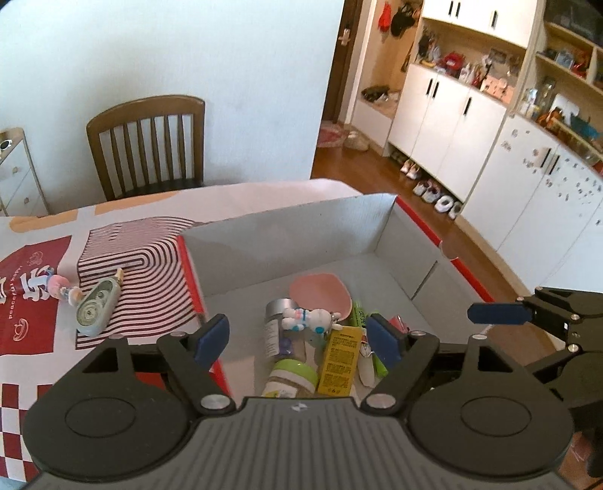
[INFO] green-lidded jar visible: yes
